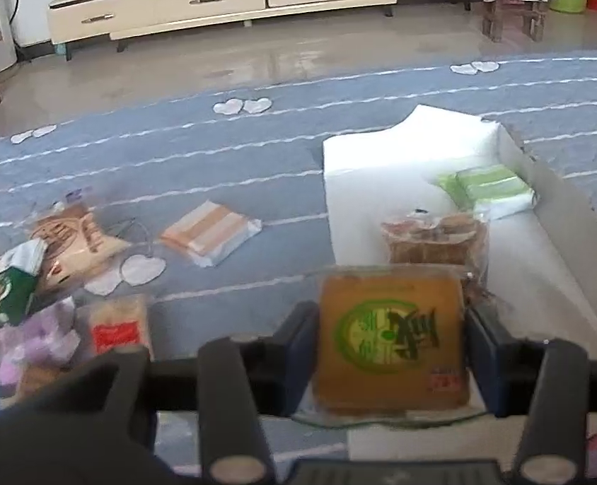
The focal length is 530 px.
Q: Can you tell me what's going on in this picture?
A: A black gripper holds a brown packaged item near an open white box, with other wrapped packets scattered on a blue-grey striped cloth.
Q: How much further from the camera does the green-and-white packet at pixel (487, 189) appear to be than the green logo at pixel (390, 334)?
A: Approximately 27.1 cm.
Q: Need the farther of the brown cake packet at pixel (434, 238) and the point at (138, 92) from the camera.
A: Farther: the point at (138, 92)
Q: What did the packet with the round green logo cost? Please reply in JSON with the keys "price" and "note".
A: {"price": null, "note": "The price can't be told from the photo."}
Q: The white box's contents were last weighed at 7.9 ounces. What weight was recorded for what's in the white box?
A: The recorded weight was 7.9 ounces.
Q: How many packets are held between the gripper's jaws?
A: There is one packet between the jaws.
